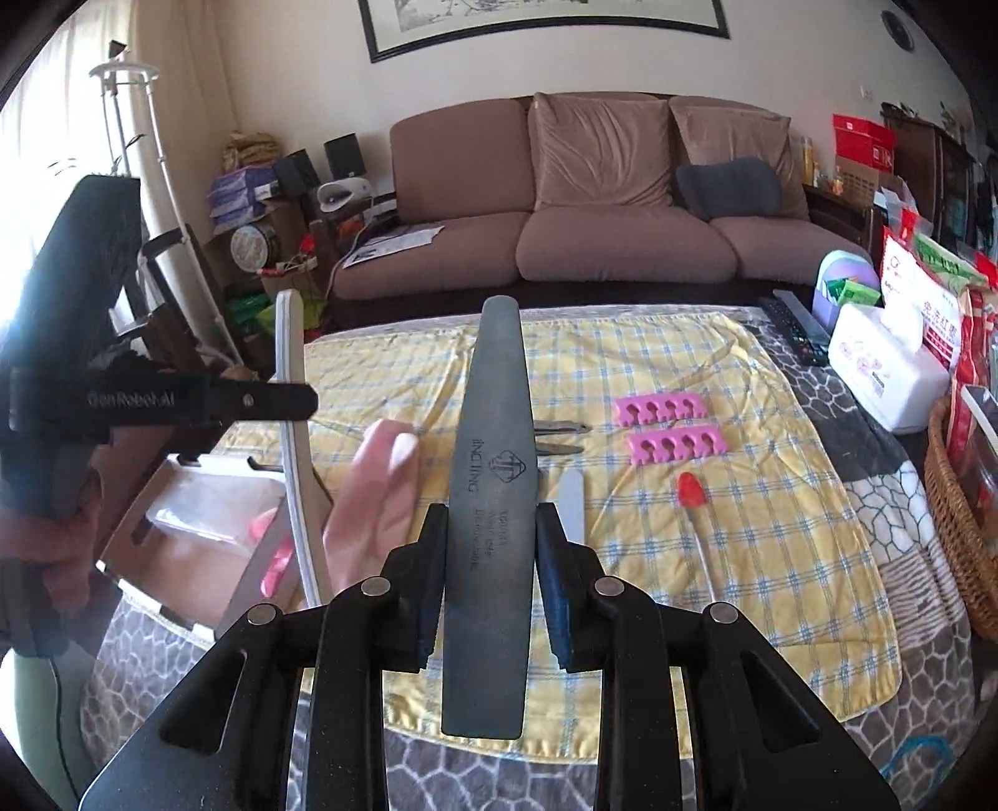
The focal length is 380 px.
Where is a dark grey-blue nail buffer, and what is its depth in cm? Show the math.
Location: (496, 450)
Endpoints: (448, 514), (535, 520)
Span in pixels = √((535 − 448)² + (520 − 514)²) = 87 px
True span ≈ 2.6 cm
Depth = focal length × true span ÷ span in pixels = 380 × 2.6 ÷ 87 = 11.4 cm
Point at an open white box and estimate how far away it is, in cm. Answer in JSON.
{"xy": [188, 537], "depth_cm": 30.7}
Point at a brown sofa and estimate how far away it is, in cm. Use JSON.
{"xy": [593, 219], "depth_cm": 104.6}
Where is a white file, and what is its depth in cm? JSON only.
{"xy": [571, 506], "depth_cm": 30.6}
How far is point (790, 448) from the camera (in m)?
0.292
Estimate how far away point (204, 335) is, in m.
1.217
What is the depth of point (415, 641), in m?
0.066
